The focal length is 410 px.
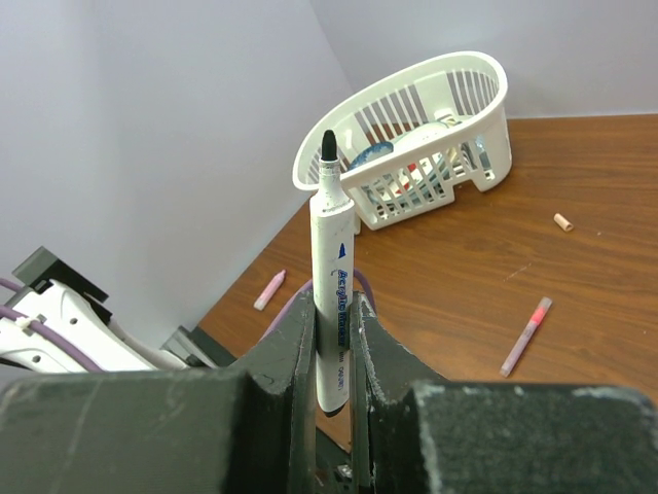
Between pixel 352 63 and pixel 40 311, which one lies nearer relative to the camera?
pixel 40 311

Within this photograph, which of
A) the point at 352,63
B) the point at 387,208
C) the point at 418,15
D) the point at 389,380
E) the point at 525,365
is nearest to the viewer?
the point at 389,380

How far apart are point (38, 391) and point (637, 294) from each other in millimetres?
588

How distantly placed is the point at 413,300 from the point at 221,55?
64.0 centimetres

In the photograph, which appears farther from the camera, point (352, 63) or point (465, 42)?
point (352, 63)

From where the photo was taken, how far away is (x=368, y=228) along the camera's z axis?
2.685 ft

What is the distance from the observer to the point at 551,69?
710 millimetres

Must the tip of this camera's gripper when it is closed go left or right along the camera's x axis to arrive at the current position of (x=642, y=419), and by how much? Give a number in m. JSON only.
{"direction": "right", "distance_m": 0.026}

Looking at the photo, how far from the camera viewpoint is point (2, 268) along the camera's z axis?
26.65 inches

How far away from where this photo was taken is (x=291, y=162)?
100.9 centimetres

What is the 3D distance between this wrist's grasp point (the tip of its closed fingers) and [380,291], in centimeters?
54.7

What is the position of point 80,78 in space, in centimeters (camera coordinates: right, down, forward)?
(-44.3, -30.1, 69.0)

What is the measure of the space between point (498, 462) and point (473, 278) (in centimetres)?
61.4

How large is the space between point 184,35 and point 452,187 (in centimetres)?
60.1

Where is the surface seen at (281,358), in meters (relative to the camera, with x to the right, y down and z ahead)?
(-0.012, 0.022, 0.086)

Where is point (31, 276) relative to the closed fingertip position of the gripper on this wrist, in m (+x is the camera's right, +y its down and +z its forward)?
(-0.236, 0.000, 0.161)

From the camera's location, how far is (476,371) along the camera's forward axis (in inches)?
20.31

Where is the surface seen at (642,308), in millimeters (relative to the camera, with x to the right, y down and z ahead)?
(355, 64, 465)

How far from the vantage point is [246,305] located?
0.855m

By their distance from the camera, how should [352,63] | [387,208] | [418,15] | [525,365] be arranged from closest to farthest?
[525,365]
[387,208]
[418,15]
[352,63]

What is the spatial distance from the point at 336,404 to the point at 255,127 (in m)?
0.870

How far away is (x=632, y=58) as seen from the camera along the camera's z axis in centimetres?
61.9

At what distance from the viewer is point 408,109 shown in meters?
0.913

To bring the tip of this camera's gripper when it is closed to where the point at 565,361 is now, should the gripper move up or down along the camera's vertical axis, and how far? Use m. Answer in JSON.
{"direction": "down", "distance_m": 0.109}

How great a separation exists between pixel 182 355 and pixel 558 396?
0.901 metres

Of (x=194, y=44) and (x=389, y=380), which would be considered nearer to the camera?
(x=389, y=380)

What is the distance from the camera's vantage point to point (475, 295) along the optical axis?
0.591 metres
